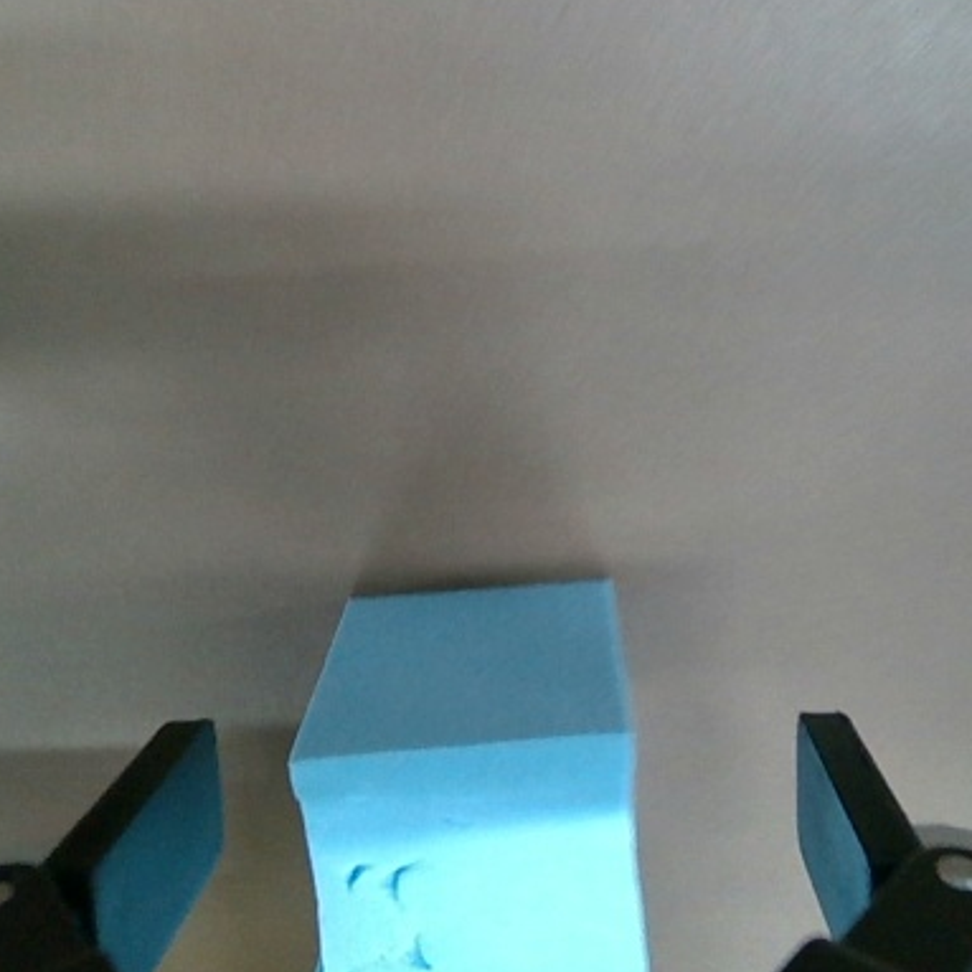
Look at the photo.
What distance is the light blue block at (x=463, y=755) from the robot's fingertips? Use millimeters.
9 millimeters.

